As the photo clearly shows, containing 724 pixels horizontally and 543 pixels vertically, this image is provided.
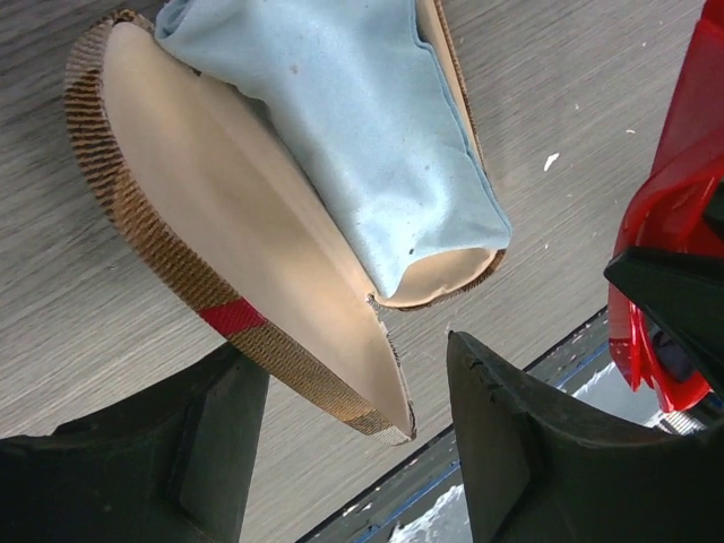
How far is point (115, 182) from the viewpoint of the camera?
7.4 cm

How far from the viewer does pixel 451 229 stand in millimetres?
177

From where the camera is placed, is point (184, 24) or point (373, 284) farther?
point (373, 284)

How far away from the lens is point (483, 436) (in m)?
0.099

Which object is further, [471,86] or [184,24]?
[471,86]

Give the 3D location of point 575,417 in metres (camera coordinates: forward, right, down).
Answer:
(0.075, 0.033, 0.023)

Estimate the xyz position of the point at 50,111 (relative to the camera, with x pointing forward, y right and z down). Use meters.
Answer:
(0.117, -0.075, -0.038)

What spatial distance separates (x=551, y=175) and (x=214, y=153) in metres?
0.193

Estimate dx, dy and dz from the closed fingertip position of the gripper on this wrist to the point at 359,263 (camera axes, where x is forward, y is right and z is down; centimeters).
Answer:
(2.7, 0.1, -2.2)

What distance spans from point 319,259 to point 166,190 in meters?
0.067

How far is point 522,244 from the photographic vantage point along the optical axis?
0.896 feet

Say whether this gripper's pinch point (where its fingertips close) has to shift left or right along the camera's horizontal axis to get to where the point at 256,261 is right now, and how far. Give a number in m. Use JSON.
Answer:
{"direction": "left", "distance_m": 0.021}

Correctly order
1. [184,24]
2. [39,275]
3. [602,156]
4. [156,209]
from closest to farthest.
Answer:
[156,209], [184,24], [39,275], [602,156]

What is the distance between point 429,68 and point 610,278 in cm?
8.2

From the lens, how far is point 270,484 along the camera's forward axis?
27.0 centimetres

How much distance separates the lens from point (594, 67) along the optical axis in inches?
8.70

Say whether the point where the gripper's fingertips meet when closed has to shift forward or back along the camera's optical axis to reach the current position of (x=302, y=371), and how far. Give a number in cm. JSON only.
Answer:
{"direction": "back", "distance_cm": 3.6}

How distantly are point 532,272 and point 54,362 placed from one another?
0.819 ft

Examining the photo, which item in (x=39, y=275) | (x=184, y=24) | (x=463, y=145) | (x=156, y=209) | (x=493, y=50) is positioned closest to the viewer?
(x=156, y=209)

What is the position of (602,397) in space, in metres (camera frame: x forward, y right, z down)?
(0.543, 0.270, 0.141)

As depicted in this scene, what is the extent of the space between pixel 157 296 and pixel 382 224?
0.079m

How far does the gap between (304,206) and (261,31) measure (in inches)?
1.93

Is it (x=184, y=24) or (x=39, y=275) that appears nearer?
(x=184, y=24)

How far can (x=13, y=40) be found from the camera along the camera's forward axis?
4.17 inches

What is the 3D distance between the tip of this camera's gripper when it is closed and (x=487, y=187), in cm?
7.0

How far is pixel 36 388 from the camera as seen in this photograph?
15.7 centimetres

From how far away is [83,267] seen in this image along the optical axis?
0.468 ft
